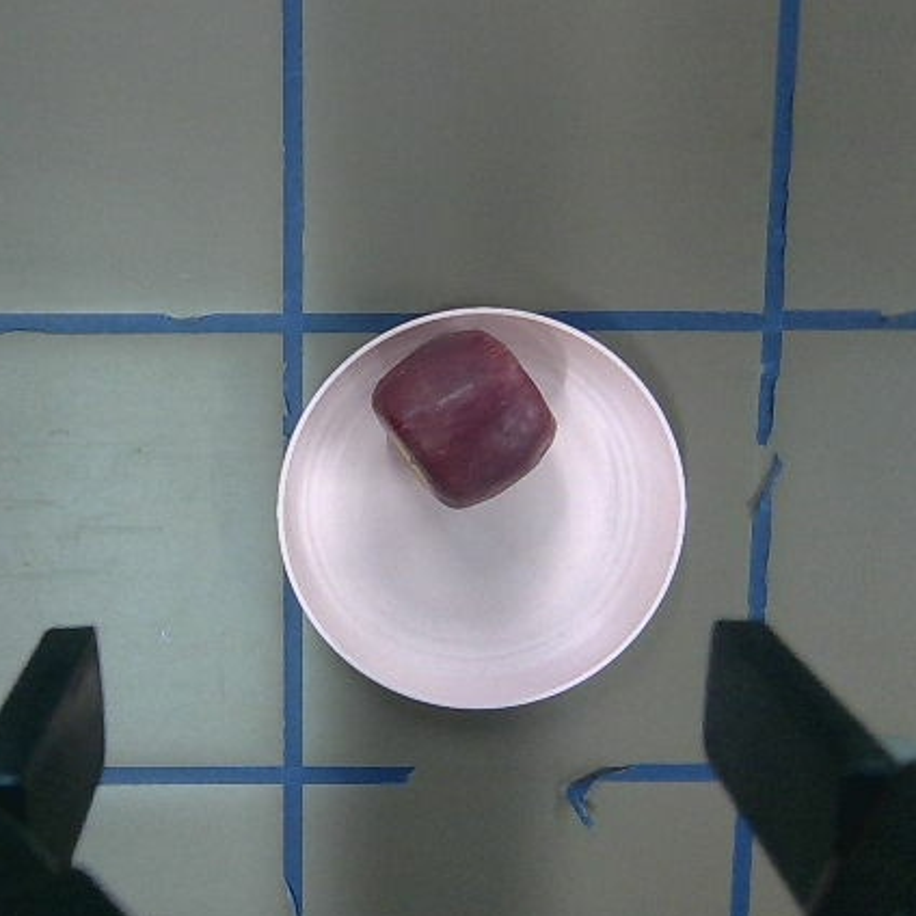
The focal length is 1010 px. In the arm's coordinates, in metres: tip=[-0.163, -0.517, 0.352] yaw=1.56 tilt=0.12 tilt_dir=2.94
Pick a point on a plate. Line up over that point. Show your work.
Plate: pixel (495, 603)
Spot straight below the gripper: (353, 424)
Gap right in the picture ≈ 0.072 m
Gap up in the picture ≈ -0.093 m
Picture right, in the arm's axes = (cos(yaw), sin(yaw)) = (cos(1.56), sin(1.56)) = (0.011, 1.000)
Picture up, in the arm's axes = (-sin(yaw), cos(yaw)) = (-1.000, 0.011)
Move = gap right * picture right + gap up * picture up = 0.072 * (0.011, 1.000) + (-0.093) * (-1.000, 0.011) = (0.094, 0.071) m
New position = tip + move = (-0.163, -0.517) + (0.094, 0.071) = (-0.069, -0.446) m
Length of the move = sqrt(0.094^2 + 0.071^2) = 0.118 m
Lined up before the move (within 0.02 m)? 0.118 >= 0.02, so no
